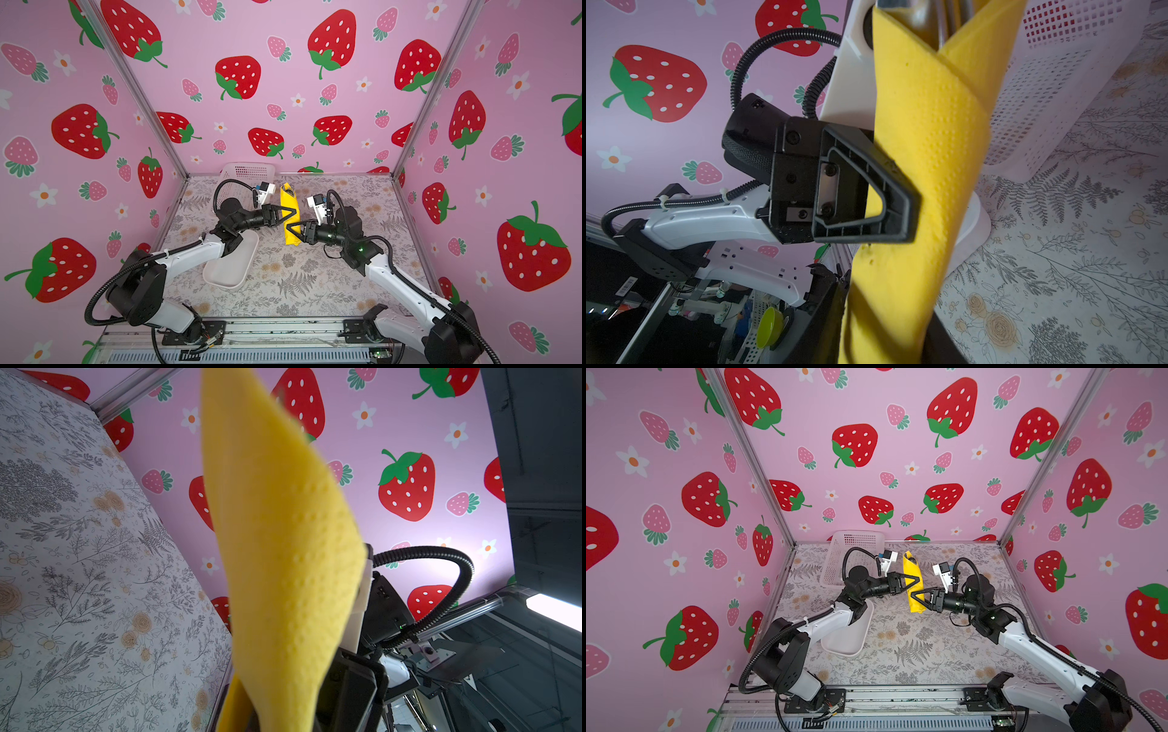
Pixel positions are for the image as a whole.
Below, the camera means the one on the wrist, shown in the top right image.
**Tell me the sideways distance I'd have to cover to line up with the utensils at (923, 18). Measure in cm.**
right: 1.7

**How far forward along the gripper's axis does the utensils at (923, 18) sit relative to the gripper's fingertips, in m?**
0.017

